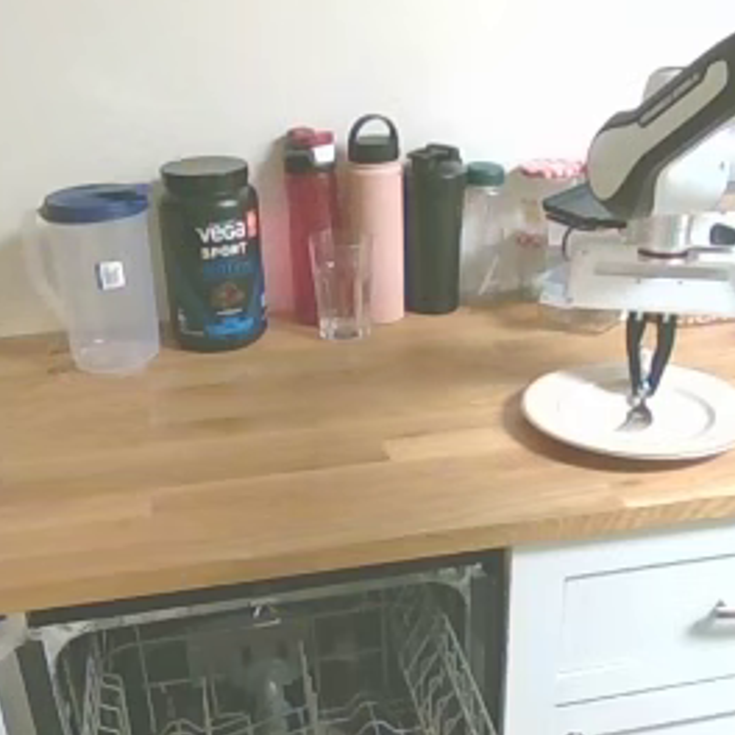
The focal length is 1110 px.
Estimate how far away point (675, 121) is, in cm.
93.5
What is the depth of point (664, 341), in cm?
122.4
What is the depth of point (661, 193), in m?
1.013
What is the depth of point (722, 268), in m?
1.174
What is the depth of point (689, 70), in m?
0.915
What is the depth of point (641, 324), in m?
1.220
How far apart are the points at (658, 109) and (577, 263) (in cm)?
25.8
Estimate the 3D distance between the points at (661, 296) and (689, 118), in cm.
29.8
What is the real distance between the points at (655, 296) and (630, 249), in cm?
6.0
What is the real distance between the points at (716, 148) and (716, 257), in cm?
16.7
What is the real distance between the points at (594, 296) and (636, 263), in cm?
5.6
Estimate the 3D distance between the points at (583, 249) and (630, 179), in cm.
19.0
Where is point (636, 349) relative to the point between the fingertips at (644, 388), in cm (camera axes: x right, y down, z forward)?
-1.7, -4.1, -3.0
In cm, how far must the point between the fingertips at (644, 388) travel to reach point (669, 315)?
9.3
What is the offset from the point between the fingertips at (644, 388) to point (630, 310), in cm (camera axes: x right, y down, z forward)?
-2.8, -8.2, -4.8
